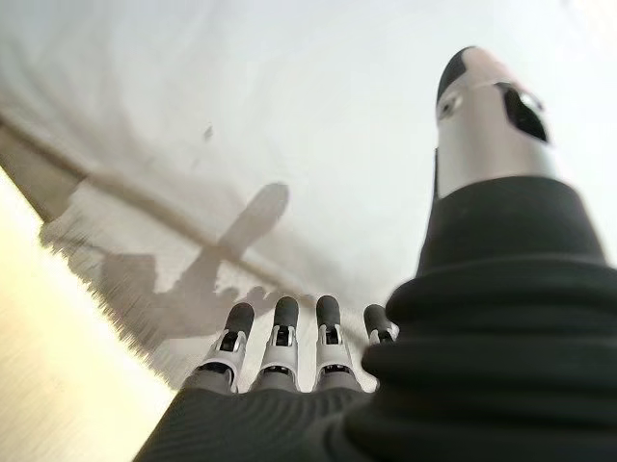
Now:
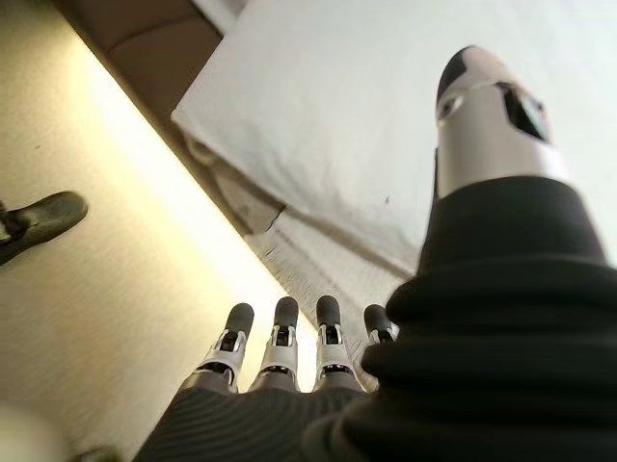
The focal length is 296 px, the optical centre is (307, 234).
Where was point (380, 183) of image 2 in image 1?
[192, 104]
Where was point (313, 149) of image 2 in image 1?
[77, 42]
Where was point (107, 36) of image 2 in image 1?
out of view
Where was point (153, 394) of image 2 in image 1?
out of view
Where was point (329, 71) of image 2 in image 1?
out of view
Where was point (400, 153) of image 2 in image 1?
[224, 59]
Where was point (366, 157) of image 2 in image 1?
[168, 60]
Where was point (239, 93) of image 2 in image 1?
out of view
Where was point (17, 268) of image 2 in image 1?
out of view
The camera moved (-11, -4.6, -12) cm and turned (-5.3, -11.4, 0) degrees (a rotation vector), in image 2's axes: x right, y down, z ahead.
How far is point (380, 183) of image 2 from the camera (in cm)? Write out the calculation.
In image 1: (192, 104)
Lens distortion: small
Corrected for the turn = (192, 104) rotated by (5.3, 11.4, 0) degrees = (252, 78)
Disparity in x = 252 - 380 = -128 px
Pixels from centre = 252 - 307 = -55 px
Depth = (focal length * move right - pixels from centre * move ahead) / disparity = (296 * (-11) - (-55) * (-12)) / (-128) = (-3256 - 660) / (-128) = -3916 / (-128) = 30.6 cm
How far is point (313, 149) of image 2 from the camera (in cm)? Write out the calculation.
In image 1: (77, 42)
Lens distortion: small
Corrected for the turn = (77, 42) rotated by (5.3, 11.4, 0) degrees = (149, 28)
Disparity in x = 149 - 313 = -164 px
Pixels from centre = 149 - 307 = -158 px
Depth = (focal length * move right - pixels from centre * move ahead) / disparity = (296 * (-11) - (-158) * (-12)) / (-164) = (-3256 - 1896) / (-164) = -5152 / (-164) = 31.4 cm
